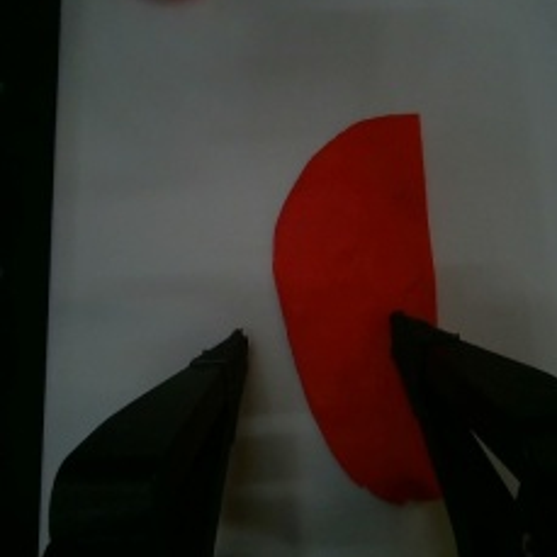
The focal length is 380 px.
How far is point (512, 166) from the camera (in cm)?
16.2
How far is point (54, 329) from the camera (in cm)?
15.0
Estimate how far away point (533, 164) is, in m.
0.16
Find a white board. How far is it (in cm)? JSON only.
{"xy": [147, 186], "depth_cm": 15.7}
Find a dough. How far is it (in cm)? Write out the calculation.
Pixel: (368, 283)
Endpoints: (285, 319), (435, 305)
Size in pixels = √((435 - 285)² + (319 - 305)²) = 151 px
Physical size ≈ 5.9 cm
Distance from the camera = focal length · physical size / size in pixels = 380 · 5.9 / 151 = 14.8 cm
